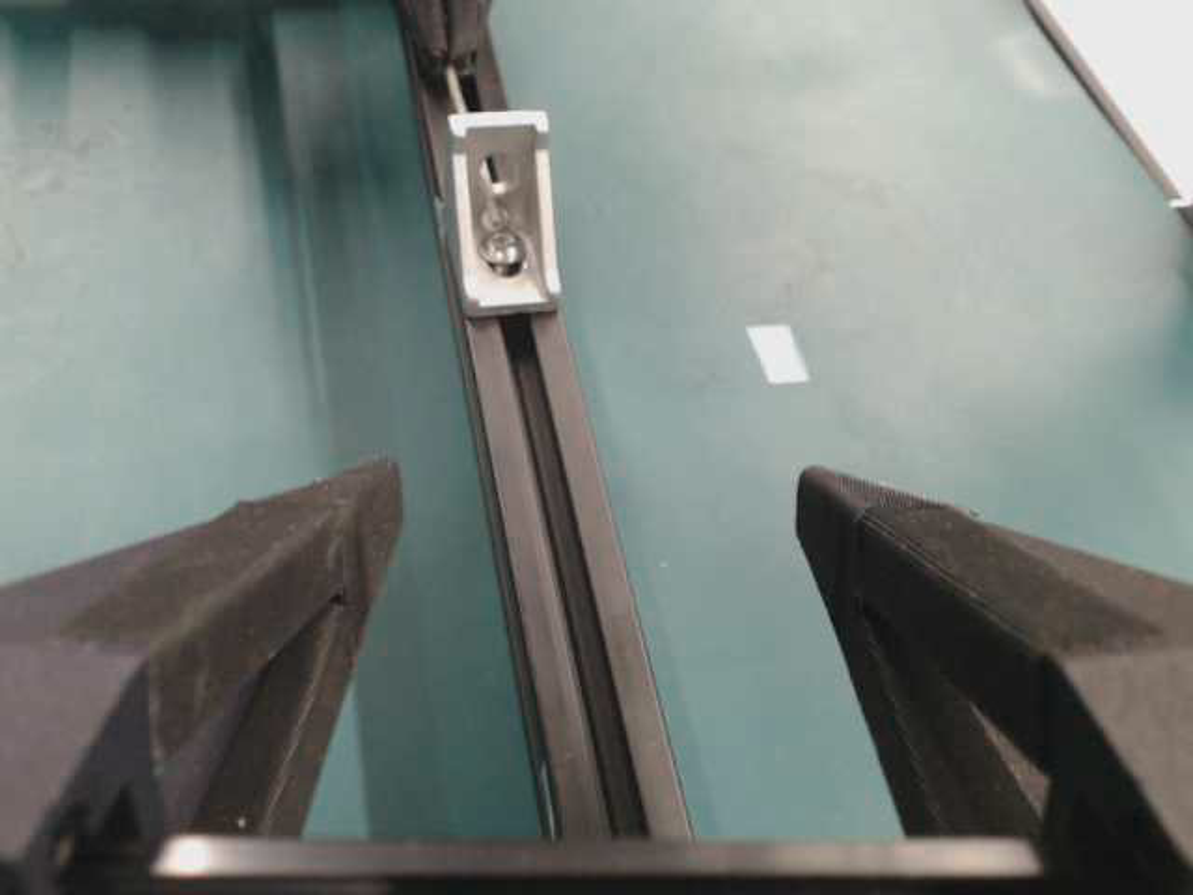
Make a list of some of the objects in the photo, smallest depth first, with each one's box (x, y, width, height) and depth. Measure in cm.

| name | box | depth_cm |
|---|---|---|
| silver metal bracket | [449, 112, 112, 205] | 23.6 |
| white paper piece | [746, 324, 65, 60] | 28.1 |

